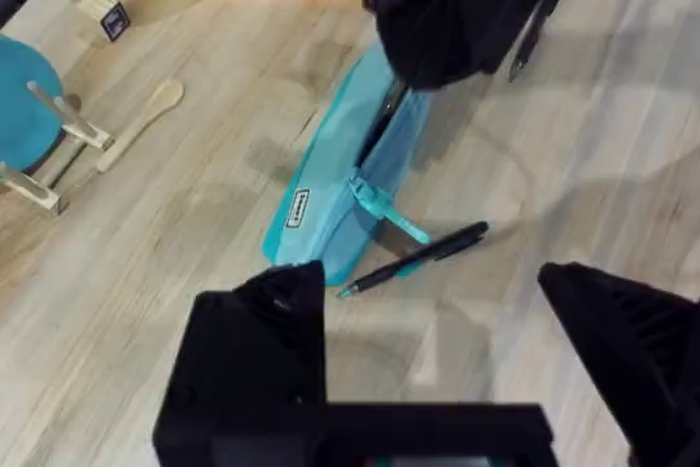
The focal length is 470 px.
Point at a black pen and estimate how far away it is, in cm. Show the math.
Pixel: (447, 247)
Edges: (338, 296), (487, 228)
Apparent size = √((487 - 338)² + (296 - 228)²) = 164 px
Physical size ≈ 14.2 cm
Depth = focal length × physical size / apparent size = 470 × 14.2 / 164 = 40.7 cm
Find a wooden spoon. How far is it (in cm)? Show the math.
Pixel: (167, 96)
Edges: (96, 167), (179, 83)
Apparent size = √((179 - 96)² + (167 - 83)²) = 118 px
Physical size ≈ 11.0 cm
Depth = focal length × physical size / apparent size = 470 × 11.0 / 118 = 43.8 cm
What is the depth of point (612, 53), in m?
0.474
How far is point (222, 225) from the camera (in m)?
0.416
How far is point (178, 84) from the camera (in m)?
0.449
